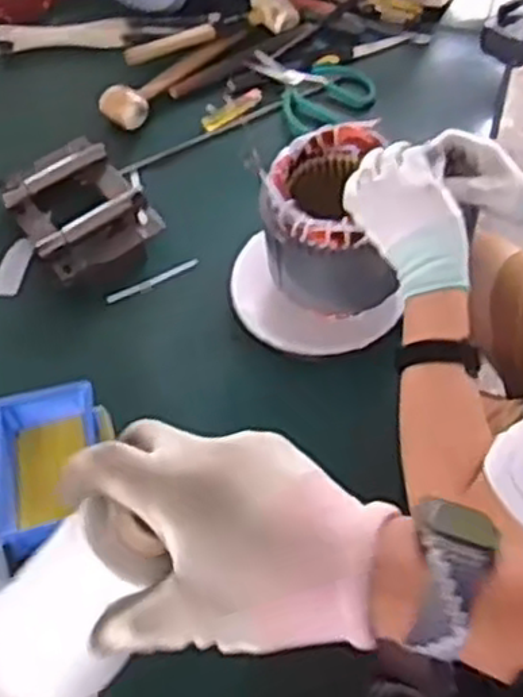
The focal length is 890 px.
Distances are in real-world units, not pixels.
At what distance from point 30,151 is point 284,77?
35.6 cm

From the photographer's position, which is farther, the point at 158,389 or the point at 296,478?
the point at 158,389

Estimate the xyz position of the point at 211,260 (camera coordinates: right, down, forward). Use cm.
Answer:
(-5.9, -10.9, 105.9)

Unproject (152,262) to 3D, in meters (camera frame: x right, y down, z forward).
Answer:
(-0.131, -0.106, 1.072)

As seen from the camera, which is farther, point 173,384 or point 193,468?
point 173,384

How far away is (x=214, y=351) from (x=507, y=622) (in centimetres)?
60.7

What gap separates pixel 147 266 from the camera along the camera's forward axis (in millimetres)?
1068

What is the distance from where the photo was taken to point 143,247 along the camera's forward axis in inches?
42.07

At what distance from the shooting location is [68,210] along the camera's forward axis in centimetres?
108.8

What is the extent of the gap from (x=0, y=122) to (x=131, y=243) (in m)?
0.324

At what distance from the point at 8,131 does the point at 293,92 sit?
392mm

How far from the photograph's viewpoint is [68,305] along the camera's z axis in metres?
1.023

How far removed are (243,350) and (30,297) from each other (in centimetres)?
26.6

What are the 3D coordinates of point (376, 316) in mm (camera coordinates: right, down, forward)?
(128, -37, 975)

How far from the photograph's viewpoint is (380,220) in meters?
0.797

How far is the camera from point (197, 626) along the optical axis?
1.294 ft

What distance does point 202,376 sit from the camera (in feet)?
3.069

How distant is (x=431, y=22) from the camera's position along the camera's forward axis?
1289mm

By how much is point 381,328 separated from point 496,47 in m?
0.340

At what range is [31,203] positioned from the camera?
106.7cm
